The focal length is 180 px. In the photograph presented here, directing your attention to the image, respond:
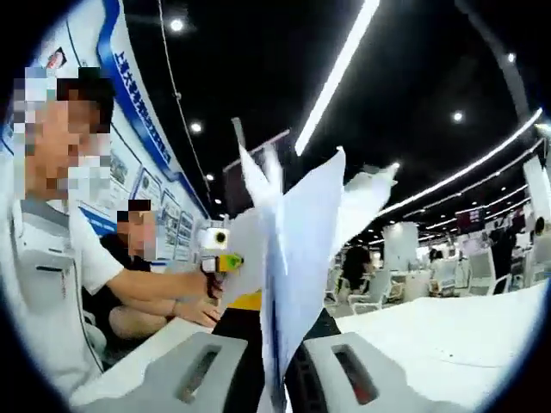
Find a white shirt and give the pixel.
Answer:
(52, 284)

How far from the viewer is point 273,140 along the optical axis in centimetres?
88.3

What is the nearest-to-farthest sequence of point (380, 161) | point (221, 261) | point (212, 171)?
point (221, 261)
point (380, 161)
point (212, 171)

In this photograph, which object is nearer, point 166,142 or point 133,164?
point 133,164

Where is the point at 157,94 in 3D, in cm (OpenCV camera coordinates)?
(-153.1, -148.2, 160.9)

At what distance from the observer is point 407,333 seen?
32.1 cm

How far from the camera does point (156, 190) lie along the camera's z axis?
2.234 meters

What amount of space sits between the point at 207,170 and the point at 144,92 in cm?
261.9

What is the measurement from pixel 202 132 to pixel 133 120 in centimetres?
150.3

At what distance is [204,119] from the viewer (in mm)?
2455

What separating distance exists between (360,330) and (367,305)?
4.595 feet

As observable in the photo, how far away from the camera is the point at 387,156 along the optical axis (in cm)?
278.2

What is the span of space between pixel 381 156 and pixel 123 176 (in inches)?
153.16

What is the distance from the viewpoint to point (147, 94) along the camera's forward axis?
1432 millimetres

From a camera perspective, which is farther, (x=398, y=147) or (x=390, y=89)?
(x=398, y=147)

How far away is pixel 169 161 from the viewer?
2520mm

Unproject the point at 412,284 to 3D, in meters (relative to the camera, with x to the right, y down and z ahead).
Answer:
(2.525, 1.395, 2.409)

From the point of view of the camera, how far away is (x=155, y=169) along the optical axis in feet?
6.956
